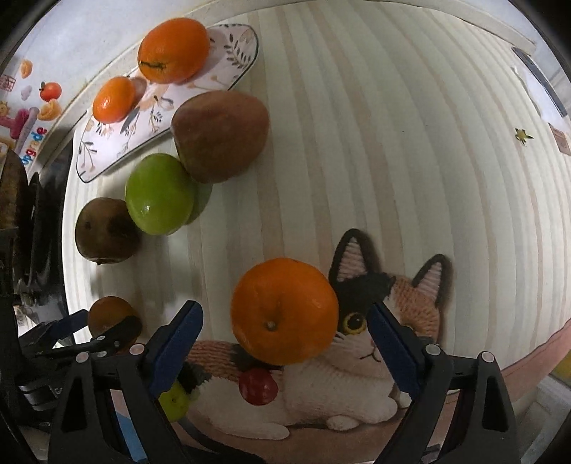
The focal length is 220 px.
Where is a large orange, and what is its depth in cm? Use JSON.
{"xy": [284, 309], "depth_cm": 10.6}
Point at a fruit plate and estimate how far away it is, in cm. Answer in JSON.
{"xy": [106, 144], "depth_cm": 19.9}
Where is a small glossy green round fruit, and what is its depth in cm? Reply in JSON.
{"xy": [159, 189], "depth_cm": 12.7}
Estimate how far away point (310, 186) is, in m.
0.151
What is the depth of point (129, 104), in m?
0.178
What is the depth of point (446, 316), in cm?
12.7
